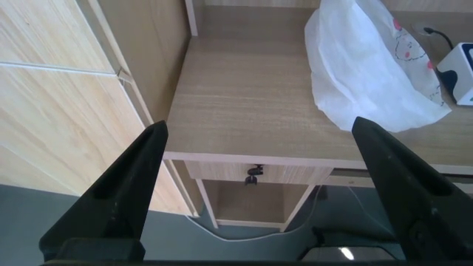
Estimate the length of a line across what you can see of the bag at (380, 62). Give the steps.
Real size ≈ 21.6 cm
Opposite edges: (311, 73), (428, 56)
Size in pixels = √((428 − 311)² + (73 − 56)²) = 118 px
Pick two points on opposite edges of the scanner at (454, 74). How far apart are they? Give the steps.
Real size ≈ 10.6 cm
Opposite edges: (454, 46), (454, 101)
Size in pixels = 101 − 46 = 55 px
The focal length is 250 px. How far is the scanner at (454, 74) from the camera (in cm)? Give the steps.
Depth = focal length × real size / size in pixels = 250 × 10.6 / 55 = 48.2 cm
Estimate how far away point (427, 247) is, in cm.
7.9
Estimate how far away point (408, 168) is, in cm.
9.3
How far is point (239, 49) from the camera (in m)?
0.554
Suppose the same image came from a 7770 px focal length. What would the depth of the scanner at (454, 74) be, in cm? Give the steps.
Depth = focal length × real size / size in pixels = 7770 × 10.6 / 55 = 1497.5 cm
